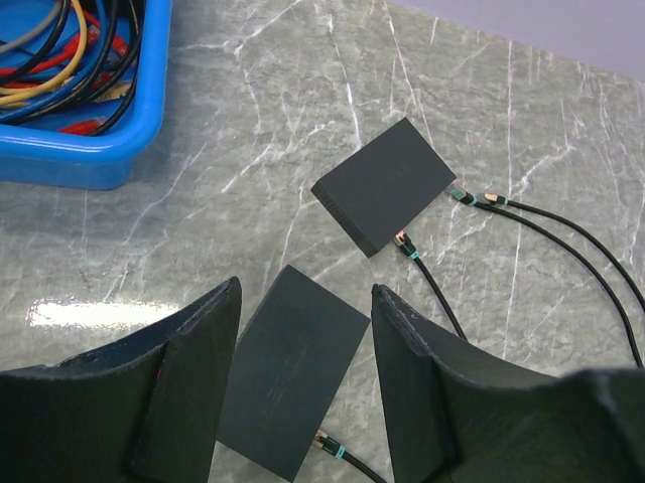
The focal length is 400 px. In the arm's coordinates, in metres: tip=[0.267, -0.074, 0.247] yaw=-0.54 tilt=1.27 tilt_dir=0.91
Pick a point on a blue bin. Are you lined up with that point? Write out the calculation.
Blue bin: at (36, 156)
Going straight down, the gripper lands at: (221, 349)
Error right in the image ≈ -0.138 m
Error up in the image ≈ 0.098 m
Image right, in the arm's axes = (cos(yaw), sin(yaw)) = (cos(-0.54), sin(-0.54)) = (0.858, -0.514)
Image up, in the arm's axes = (-sin(yaw), cos(yaw)) = (0.514, 0.858)
Move = error right × image right + error up × image up = -0.138 × (0.858, -0.514) + 0.098 × (0.514, 0.858) = (-0.068, 0.155) m
New position = tip + move = (0.267, -0.074) + (-0.068, 0.155) = (0.199, 0.081) m
Length of the move = √((-0.068)² + 0.155²) = 0.169 m
Lined up (within 0.02 m)? 0.169 ≥ 0.02, so no
